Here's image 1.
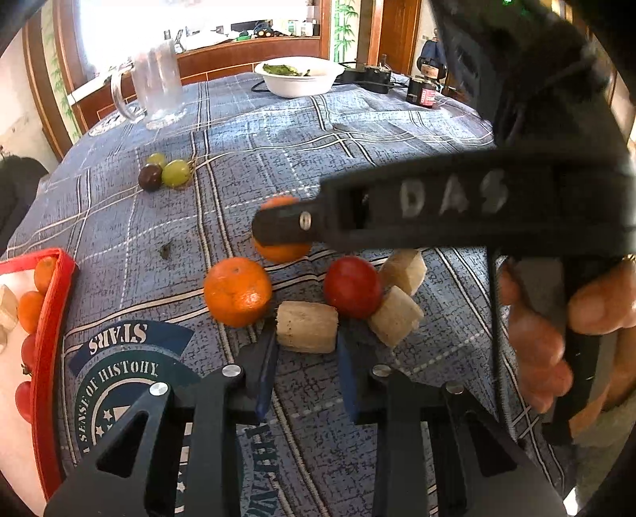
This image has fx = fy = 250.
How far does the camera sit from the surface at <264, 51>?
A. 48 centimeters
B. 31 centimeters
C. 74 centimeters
C
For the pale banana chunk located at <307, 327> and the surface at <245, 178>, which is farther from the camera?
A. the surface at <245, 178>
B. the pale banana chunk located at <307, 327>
A
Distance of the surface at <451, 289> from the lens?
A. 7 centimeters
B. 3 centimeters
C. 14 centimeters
C
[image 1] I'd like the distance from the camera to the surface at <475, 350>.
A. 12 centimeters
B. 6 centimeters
A
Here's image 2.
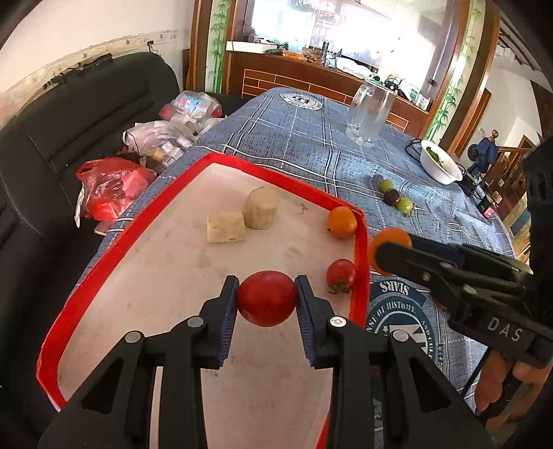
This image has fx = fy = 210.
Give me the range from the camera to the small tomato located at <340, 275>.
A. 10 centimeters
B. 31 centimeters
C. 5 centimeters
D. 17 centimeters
D
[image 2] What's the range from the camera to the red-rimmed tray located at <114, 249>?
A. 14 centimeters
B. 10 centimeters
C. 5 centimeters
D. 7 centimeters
A
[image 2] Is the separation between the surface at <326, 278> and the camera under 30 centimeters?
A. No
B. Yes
B
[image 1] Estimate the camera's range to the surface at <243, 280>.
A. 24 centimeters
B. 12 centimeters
B
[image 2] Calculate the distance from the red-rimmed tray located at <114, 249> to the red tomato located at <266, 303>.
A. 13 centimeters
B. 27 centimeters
A
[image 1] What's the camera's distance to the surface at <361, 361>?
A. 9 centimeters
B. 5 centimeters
A
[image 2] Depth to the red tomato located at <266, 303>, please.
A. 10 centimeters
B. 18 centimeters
A
